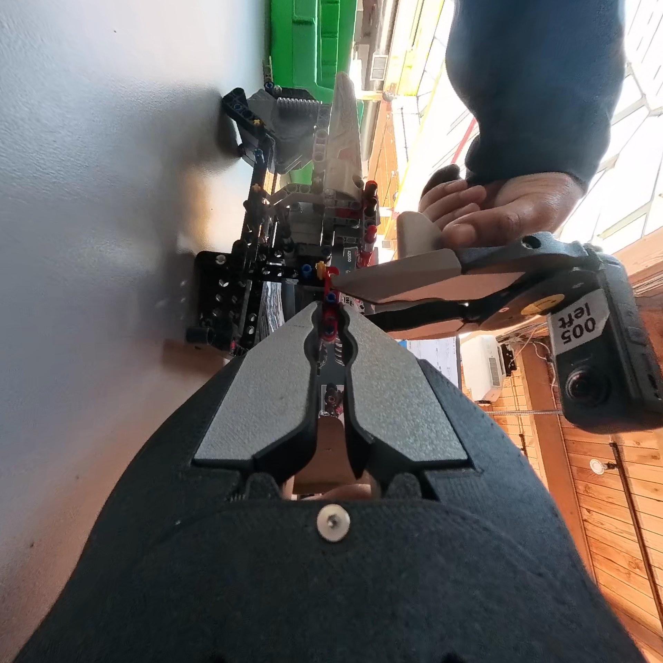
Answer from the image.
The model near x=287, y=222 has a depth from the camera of 0.153 metres.
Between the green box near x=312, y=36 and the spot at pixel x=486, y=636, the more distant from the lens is the green box near x=312, y=36.
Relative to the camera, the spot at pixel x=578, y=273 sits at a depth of 0.156 metres.
